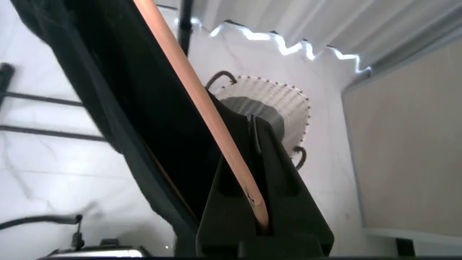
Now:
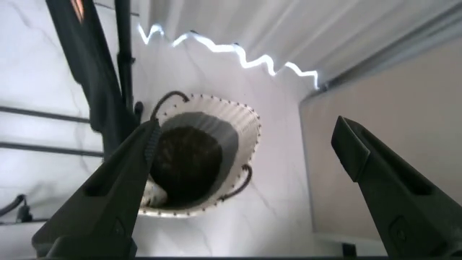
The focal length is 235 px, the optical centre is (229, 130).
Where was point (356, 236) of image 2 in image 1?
[416, 230]
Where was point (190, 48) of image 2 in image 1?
[227, 37]
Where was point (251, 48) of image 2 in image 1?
[290, 35]
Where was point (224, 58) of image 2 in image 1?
[262, 46]
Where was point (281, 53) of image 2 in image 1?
[318, 36]
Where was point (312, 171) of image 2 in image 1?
[359, 161]
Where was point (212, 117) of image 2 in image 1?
[257, 102]
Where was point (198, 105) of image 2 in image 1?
[244, 87]
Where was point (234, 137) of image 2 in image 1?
[279, 123]
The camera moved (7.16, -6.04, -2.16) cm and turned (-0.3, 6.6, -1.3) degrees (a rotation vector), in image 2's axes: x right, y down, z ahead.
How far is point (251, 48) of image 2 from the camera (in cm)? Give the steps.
In image 1: (290, 35)
Lens distortion: small
With the camera's turn undone = (290, 35) rotated by (0.3, -6.6, 1.3) degrees = (264, 37)
Parallax in x = 264 - 251 = 13 px
Pixels from centre = 264 - 229 = 35 px
Depth = (focal length * move right - pixels from centre * move ahead) / parallax = (235 * 7.16 - 35 * (-2.16)) / 13 = (1682.6 - (-75.6)) / 13 = 1758.2 / 13 = 135.2 cm
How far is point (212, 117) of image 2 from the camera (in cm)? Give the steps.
In image 1: (257, 102)
Lens distortion: small
With the camera's turn undone = (257, 102) rotated by (0.3, -6.6, 1.3) degrees = (230, 101)
Parallax in x = 230 - 212 = 18 px
Pixels from centre = 230 - 229 = 1 px
Depth = (focal length * move right - pixels from centre * move ahead) / parallax = (235 * 7.16 - 1 * (-2.16)) / 18 = (1682.6 - (-2.16)) / 18 = 1684.76 / 18 = 93.6 cm
